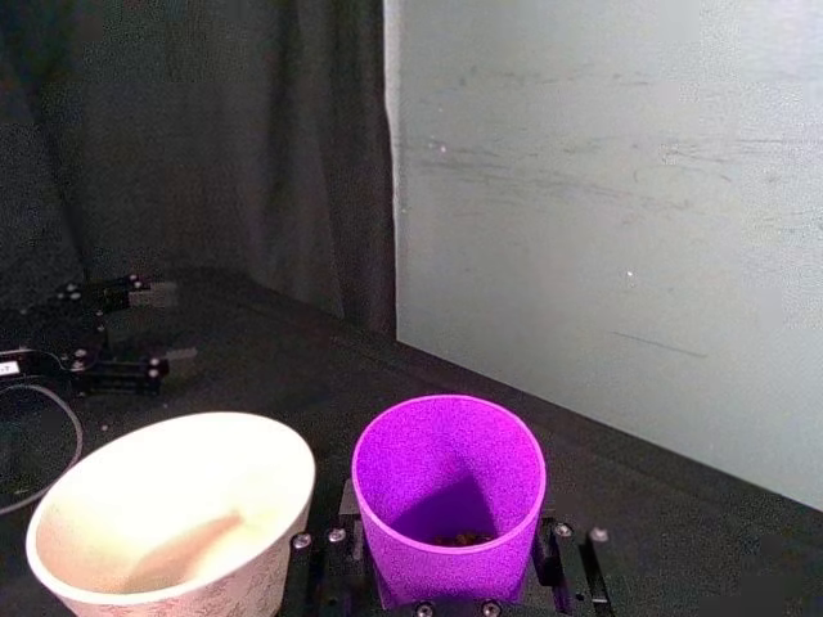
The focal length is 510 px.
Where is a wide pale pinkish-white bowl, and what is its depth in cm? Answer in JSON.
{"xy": [172, 521], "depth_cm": 31.3}
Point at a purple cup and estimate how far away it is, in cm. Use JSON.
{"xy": [446, 465], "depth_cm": 16.5}
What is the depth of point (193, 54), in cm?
72.3
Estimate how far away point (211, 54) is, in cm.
73.1
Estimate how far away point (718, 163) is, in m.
0.578
